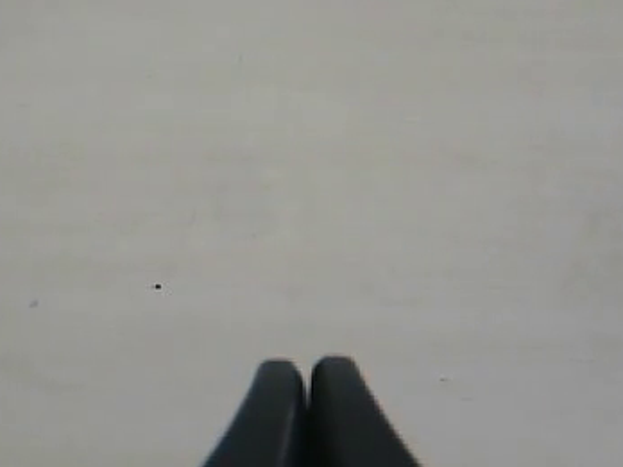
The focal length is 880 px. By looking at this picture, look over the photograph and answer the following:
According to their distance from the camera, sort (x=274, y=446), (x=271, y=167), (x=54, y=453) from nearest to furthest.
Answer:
(x=274, y=446)
(x=54, y=453)
(x=271, y=167)

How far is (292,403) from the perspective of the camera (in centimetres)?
10.2

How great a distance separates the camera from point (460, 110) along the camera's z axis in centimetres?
49.6

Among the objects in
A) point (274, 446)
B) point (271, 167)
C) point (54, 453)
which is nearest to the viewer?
point (274, 446)

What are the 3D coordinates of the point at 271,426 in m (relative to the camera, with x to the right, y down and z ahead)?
(-0.004, 0.021, 0.096)

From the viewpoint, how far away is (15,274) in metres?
0.395

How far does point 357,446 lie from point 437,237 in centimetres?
32.2

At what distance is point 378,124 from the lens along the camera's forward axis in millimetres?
486

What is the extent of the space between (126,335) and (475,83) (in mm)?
268

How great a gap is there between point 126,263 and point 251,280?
0.192 feet

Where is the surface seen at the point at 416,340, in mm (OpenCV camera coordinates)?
(42, 43, 359)

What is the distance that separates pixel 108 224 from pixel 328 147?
12.4 cm

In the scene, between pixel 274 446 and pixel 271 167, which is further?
pixel 271 167

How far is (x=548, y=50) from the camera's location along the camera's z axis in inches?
21.59

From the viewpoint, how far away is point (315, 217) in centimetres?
42.2

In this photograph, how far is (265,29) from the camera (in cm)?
58.2

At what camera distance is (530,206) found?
1.398 feet

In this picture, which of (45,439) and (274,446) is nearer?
(274,446)

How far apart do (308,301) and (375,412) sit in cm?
27.8

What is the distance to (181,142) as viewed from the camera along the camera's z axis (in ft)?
1.568

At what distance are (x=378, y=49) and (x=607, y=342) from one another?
0.268m

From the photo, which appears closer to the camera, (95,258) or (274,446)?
(274,446)

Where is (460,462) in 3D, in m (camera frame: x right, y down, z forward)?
(0.052, 0.080, 0.313)
